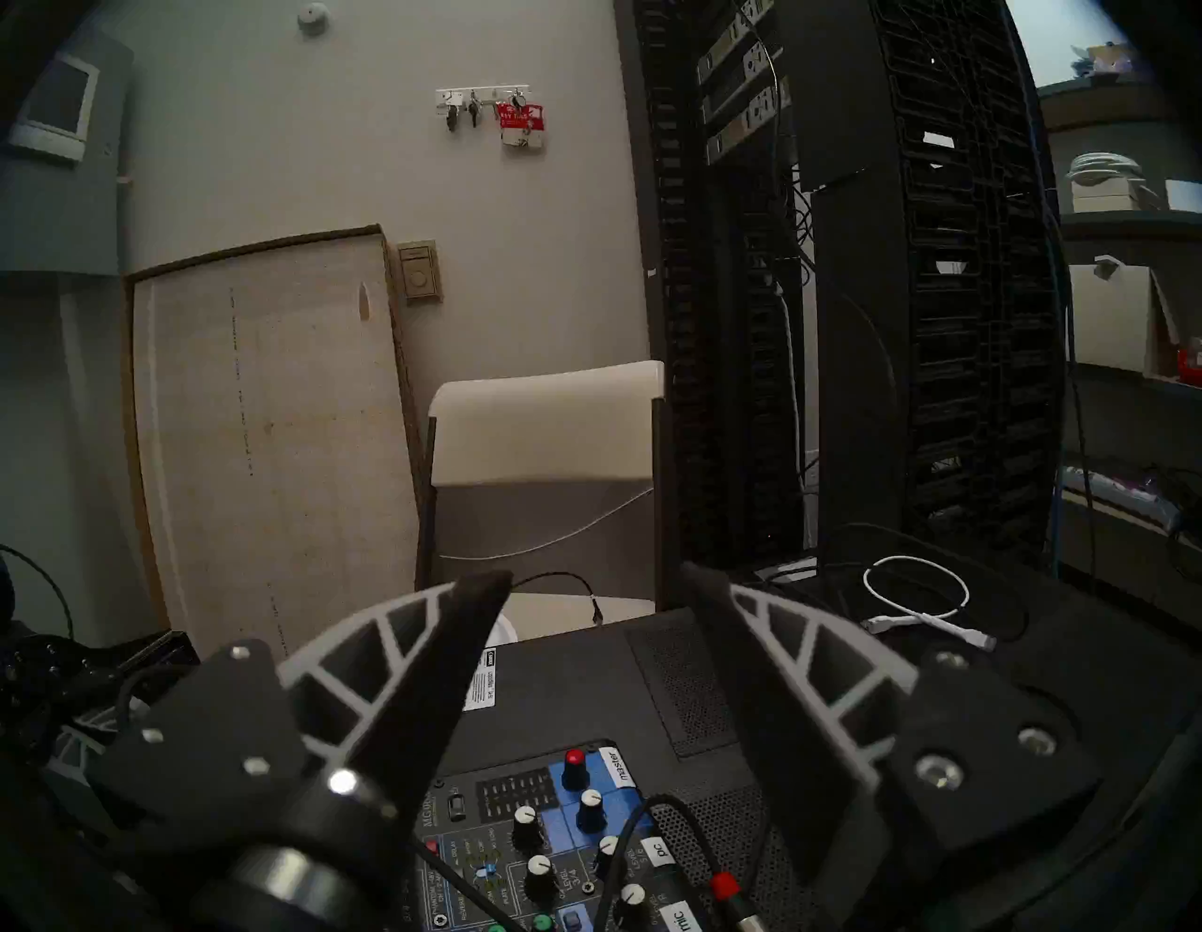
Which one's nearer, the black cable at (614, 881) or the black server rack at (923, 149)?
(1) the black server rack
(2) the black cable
(2) the black cable
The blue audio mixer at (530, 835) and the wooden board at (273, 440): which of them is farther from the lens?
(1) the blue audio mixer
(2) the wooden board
(2) the wooden board
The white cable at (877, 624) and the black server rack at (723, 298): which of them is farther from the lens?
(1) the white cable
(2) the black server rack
(2) the black server rack
